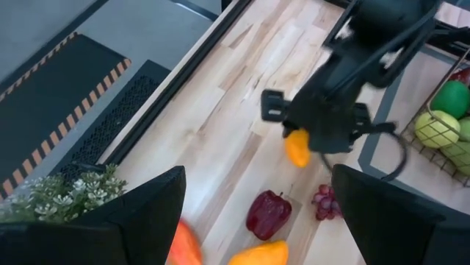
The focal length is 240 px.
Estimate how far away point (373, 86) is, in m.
0.26
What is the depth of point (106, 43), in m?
1.72
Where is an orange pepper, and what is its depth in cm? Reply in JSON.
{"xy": [268, 254], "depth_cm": 39.5}
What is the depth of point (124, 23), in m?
1.80
